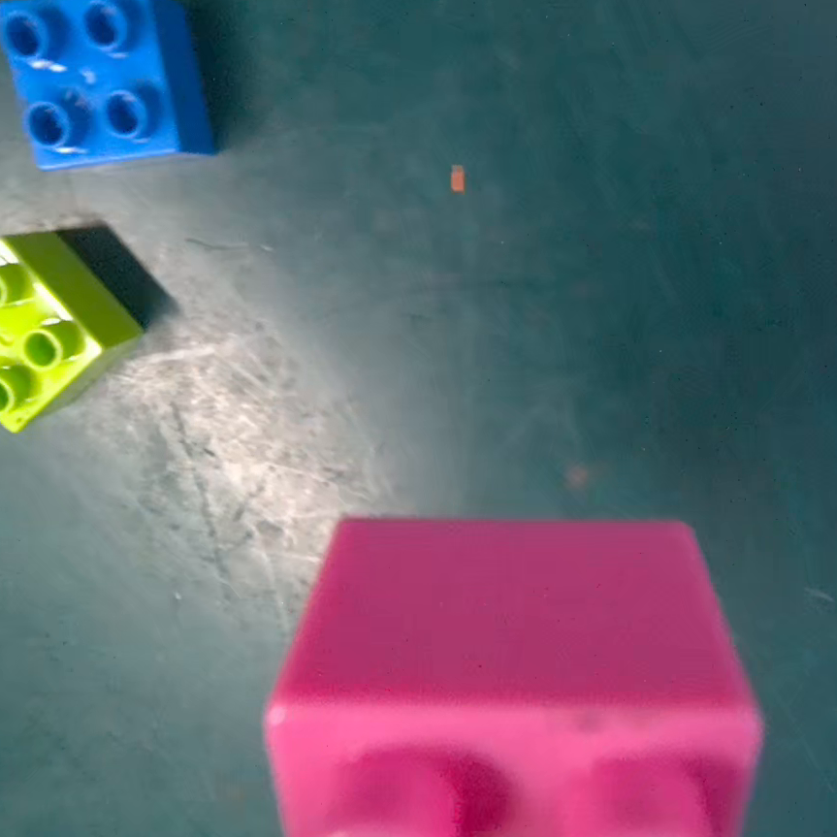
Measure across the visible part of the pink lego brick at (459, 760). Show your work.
Physical span ≈ 4.3 cm
Endpoints: (271, 760), (756, 760)
Span in the image = 756 − 271 = 485 px
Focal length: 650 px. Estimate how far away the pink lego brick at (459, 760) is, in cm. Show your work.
Depth = focal length × physical span / span in the image = 650 × 4.3 / 485 = 5.8 cm
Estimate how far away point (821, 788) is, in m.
0.21
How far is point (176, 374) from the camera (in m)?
0.17
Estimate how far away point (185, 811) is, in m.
0.20
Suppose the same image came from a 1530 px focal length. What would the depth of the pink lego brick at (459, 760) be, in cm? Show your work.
Depth = focal length × physical span / span in the image = 1530 × 4.3 / 485 = 13.6 cm
